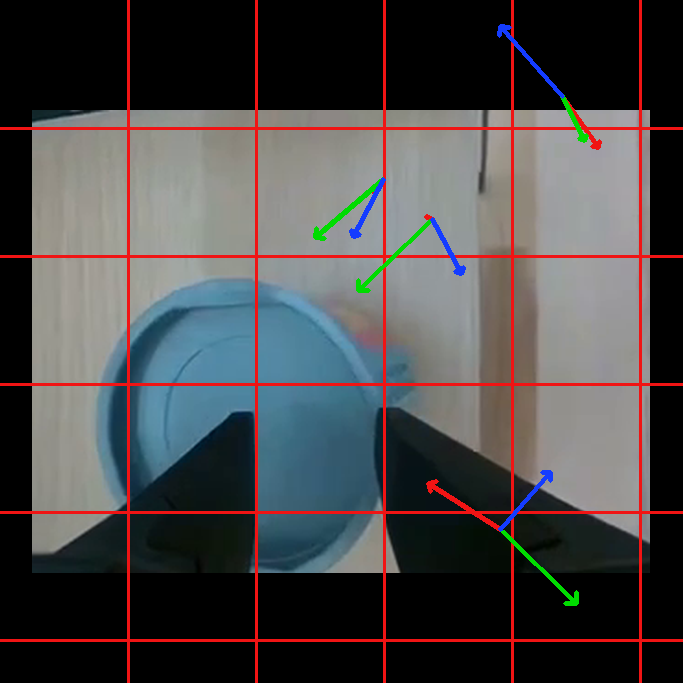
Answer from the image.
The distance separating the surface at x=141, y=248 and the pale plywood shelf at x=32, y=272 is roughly 1.7 inches.
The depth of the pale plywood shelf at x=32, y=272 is 7.6 inches.
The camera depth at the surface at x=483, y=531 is 2.7 inches.
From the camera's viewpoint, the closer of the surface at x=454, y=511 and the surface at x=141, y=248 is the surface at x=454, y=511.
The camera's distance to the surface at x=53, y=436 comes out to 7.6 inches.
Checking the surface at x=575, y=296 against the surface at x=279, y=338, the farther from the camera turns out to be the surface at x=575, y=296.
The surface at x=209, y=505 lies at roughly 2.7 inches from the camera.
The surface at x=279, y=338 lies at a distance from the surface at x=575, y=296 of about 8.6 inches.
